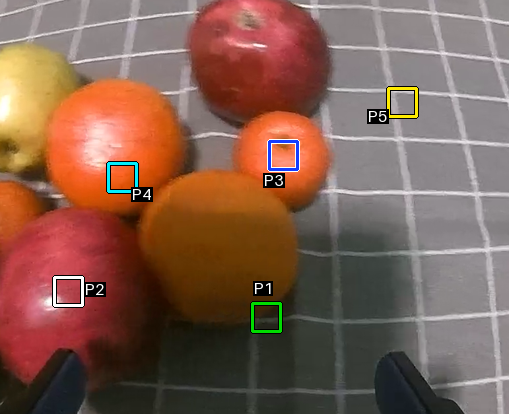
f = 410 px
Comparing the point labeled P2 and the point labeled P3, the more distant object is the point labeled P3.
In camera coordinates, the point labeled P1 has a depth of 177 mm.
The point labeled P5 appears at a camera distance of 219 mm.
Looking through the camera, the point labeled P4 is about 164 mm away.
